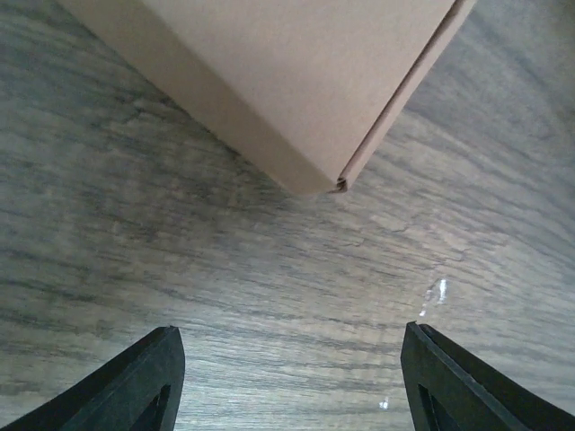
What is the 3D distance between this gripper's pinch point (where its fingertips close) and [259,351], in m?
0.046

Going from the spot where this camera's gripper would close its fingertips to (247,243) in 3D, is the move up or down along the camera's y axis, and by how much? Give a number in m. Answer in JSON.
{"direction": "up", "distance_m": 0.025}

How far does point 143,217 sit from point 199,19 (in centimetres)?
6.2

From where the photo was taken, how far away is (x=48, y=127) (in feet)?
0.337

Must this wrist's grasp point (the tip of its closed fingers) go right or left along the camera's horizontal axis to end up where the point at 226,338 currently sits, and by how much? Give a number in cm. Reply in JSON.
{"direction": "left", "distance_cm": 2.4}

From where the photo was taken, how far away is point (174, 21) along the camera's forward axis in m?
0.088

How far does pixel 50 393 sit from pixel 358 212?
127 millimetres

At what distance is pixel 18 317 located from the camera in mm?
101

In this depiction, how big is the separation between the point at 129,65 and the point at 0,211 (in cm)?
5.8

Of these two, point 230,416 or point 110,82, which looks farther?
point 230,416

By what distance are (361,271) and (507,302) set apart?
11.2cm

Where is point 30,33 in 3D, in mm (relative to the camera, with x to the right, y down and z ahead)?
(-75, -53, 100)

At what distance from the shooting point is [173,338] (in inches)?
3.78

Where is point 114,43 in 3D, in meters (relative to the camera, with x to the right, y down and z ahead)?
(-0.054, -0.053, 0.106)

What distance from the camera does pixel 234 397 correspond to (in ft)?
0.434

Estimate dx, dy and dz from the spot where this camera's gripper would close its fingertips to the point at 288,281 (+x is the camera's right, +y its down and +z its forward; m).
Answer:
(-0.002, -0.010, 0.046)

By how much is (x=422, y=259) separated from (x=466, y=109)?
8.3 centimetres

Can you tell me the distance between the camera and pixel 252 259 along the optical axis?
13.3 centimetres

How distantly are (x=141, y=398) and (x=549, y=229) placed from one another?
0.824 ft

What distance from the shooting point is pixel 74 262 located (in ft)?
0.352

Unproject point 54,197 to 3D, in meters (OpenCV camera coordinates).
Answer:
(-0.071, -0.006, 0.104)

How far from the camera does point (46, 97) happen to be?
0.336 feet

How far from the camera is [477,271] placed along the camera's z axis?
19.4 cm

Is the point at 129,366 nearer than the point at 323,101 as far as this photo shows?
Yes

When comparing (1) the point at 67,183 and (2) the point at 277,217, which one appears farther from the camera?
(2) the point at 277,217

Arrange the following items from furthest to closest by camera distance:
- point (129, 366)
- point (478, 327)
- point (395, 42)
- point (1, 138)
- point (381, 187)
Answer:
point (478, 327) > point (381, 187) > point (395, 42) > point (1, 138) > point (129, 366)

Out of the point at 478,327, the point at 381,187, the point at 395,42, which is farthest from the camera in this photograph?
the point at 478,327
